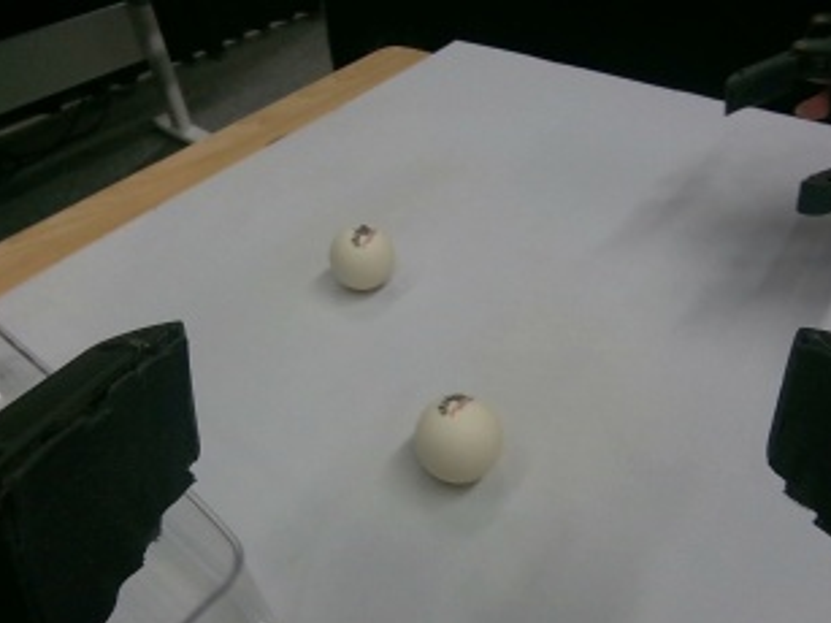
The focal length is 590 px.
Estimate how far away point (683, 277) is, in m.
0.37
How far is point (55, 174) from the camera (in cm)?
175.8
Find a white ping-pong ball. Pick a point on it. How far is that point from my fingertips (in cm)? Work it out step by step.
Where the fingertips would meet: at (477, 364), depth ≈ 11.4 cm
White ping-pong ball: at (458, 440), depth ≈ 25.4 cm
Forward = object depth − fingertip depth = 25.4 − 11.4 = 14.0 cm
Right of the fingertips ≈ 0.4 cm
Down from the fingertips ≈ 4.2 cm
Distance = √(forward² + right² + down²) = √(14.0² + 0.4² + 4.2²) = 14.6 cm
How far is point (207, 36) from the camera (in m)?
2.17
